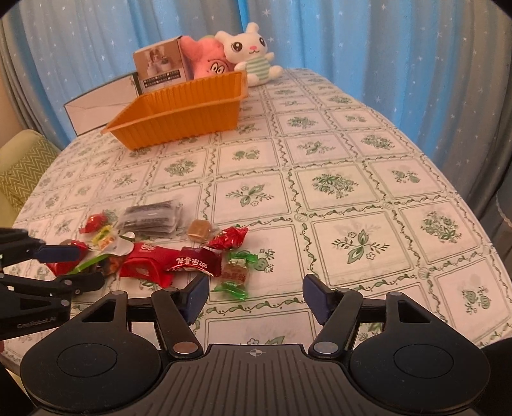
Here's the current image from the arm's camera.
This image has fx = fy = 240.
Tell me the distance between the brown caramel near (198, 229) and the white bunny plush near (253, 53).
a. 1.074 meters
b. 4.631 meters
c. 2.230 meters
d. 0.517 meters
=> d
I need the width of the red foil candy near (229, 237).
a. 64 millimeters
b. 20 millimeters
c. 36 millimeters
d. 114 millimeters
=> b
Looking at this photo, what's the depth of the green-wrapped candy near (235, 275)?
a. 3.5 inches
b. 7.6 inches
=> b
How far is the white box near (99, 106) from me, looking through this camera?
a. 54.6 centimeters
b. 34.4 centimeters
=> a
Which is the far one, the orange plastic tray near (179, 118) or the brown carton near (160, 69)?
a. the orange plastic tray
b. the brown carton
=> b
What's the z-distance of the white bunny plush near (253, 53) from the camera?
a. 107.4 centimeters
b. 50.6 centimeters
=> b
